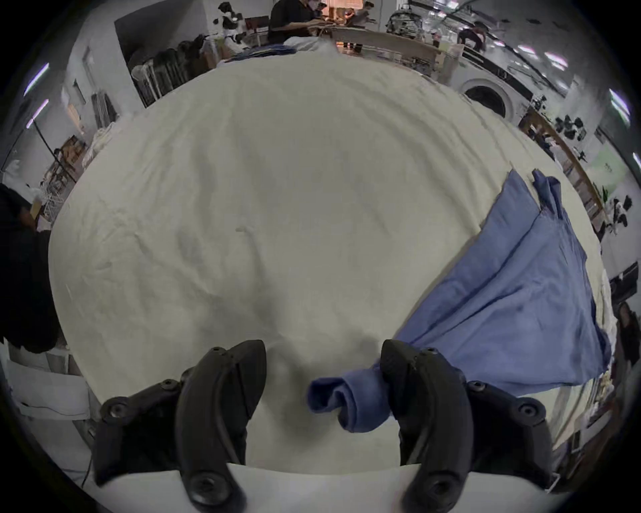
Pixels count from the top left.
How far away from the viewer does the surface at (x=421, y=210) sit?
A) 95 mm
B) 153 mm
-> B
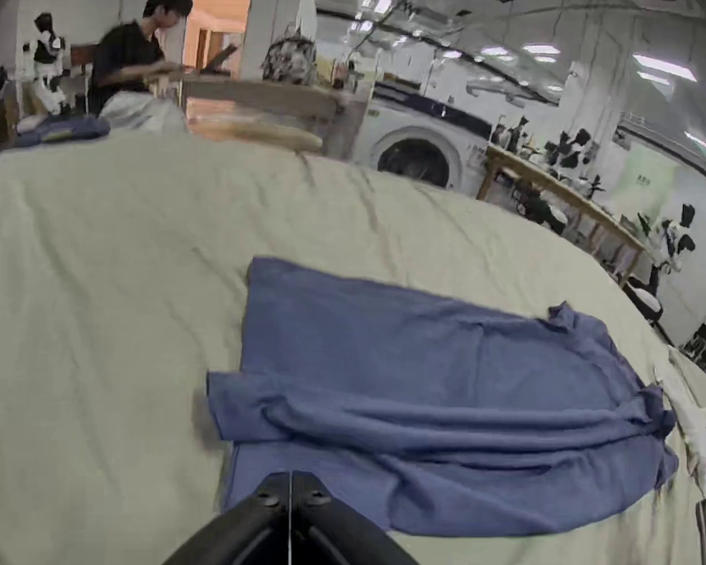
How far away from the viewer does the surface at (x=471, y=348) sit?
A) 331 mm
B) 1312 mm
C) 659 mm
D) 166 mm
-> A
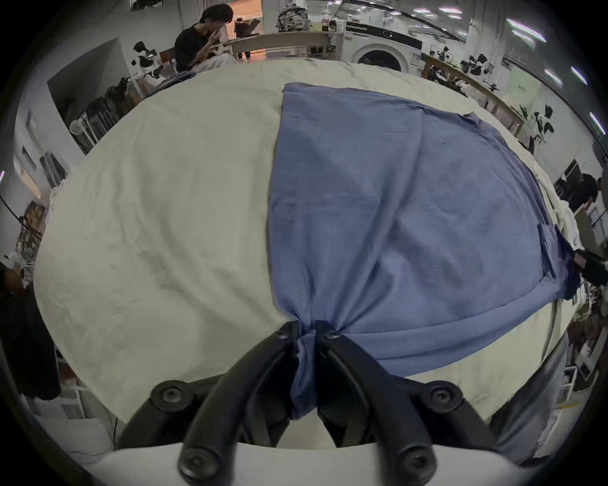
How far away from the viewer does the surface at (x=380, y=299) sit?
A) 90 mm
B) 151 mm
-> B
